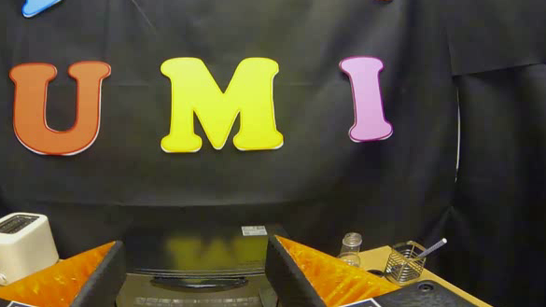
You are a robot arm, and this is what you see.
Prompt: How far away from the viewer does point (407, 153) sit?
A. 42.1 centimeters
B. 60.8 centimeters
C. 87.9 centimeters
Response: C. 87.9 centimeters

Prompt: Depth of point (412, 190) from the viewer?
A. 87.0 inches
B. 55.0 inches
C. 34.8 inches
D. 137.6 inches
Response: C. 34.8 inches

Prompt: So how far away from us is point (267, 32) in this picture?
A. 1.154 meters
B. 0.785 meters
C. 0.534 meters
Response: B. 0.785 meters

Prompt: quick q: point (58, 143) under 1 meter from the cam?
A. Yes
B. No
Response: A. Yes

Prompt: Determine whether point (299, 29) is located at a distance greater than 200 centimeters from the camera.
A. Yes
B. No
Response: B. No

